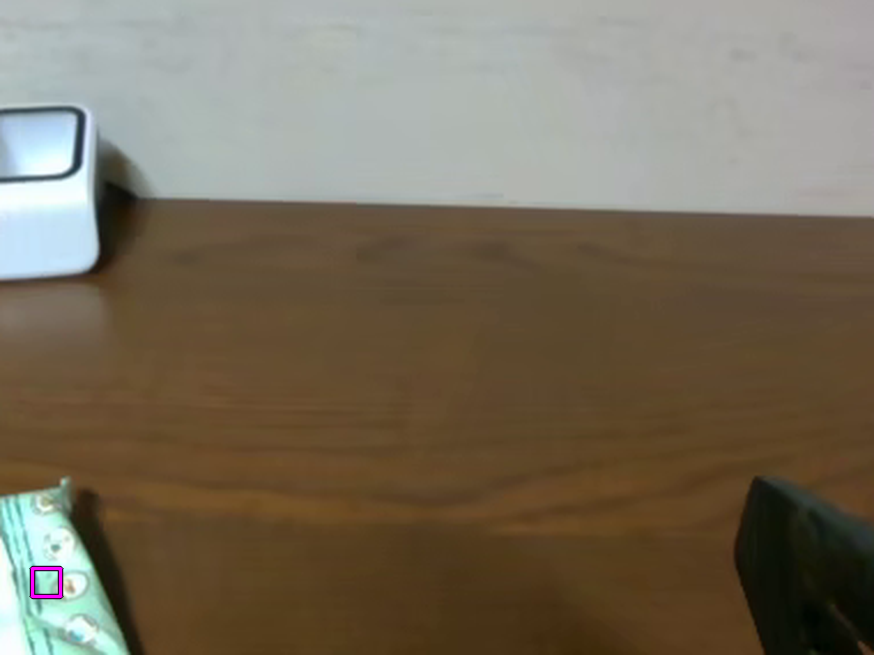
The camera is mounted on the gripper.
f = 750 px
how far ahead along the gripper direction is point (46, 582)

12.0 centimeters

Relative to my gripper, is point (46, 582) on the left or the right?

left

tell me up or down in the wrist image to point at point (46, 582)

down

